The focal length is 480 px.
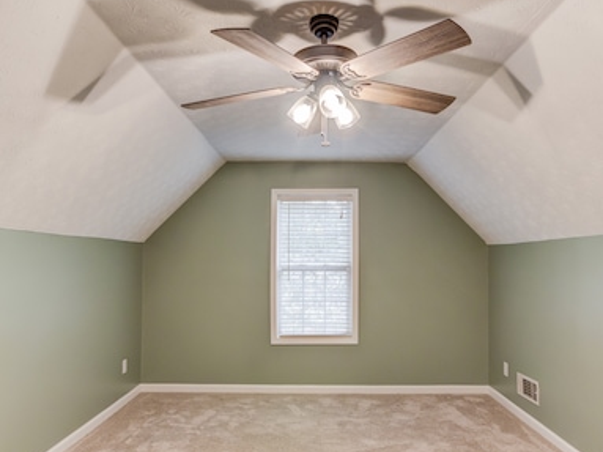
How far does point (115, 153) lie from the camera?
3.10 meters

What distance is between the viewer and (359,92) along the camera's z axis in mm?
2192

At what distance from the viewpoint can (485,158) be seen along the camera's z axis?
3.46 meters

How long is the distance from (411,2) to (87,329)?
10.9ft

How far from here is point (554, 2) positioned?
1.91 m

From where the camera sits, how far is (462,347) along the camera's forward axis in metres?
4.80

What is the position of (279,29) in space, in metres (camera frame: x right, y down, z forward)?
(-0.10, -0.88, 2.20)

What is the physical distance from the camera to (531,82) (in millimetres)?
2445

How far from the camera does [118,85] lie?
2556 mm

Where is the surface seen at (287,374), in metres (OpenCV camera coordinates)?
(-0.14, 1.54, 4.84)

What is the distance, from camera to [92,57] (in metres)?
2.25

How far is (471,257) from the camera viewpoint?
193 inches

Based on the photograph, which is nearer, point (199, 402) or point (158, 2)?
point (158, 2)

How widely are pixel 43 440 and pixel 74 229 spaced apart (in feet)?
4.75

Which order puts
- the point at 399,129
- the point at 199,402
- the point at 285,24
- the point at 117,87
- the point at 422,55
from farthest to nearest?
the point at 199,402 → the point at 399,129 → the point at 117,87 → the point at 285,24 → the point at 422,55

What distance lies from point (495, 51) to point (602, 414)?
2.32 m

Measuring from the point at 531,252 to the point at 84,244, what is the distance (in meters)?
3.65

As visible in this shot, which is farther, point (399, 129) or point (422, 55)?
point (399, 129)

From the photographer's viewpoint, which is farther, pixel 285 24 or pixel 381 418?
pixel 381 418

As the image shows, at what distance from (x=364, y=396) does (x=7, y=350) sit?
319cm

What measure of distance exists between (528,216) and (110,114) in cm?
301

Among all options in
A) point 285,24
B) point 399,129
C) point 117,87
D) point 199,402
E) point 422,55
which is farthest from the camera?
point 199,402

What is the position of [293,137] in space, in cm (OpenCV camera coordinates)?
(-6, -72, 401)
